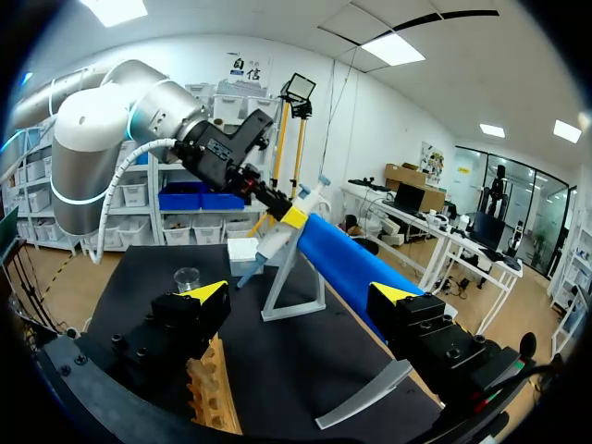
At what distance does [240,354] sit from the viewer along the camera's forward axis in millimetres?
305

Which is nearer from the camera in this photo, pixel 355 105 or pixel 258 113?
pixel 258 113

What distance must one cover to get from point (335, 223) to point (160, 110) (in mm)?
3020

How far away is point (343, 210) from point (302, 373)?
9.319 feet

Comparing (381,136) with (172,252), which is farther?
(381,136)

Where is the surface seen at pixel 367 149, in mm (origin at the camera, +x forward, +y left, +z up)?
(2860, -1080, 1073)

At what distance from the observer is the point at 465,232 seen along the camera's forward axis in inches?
49.48

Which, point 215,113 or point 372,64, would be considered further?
point 372,64

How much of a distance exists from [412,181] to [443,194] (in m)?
0.677

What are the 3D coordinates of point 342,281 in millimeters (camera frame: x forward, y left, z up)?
(240, -55, -84)

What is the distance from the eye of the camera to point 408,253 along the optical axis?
2.545 m

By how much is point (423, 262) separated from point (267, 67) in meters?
3.330

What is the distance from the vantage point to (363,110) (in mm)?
2596

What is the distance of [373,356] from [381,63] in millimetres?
3068

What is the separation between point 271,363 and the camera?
0.300 metres

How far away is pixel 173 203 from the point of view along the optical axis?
4.898 feet

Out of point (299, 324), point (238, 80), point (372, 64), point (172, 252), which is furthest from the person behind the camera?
point (372, 64)

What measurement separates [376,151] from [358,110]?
75.8cm

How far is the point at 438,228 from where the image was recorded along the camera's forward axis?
1.339 m

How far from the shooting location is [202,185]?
200.1 centimetres

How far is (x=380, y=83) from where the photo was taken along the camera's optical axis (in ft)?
8.312

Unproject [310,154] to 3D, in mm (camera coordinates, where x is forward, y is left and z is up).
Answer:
(2504, -137, 831)

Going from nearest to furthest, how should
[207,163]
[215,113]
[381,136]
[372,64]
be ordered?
1. [207,163]
2. [215,113]
3. [372,64]
4. [381,136]
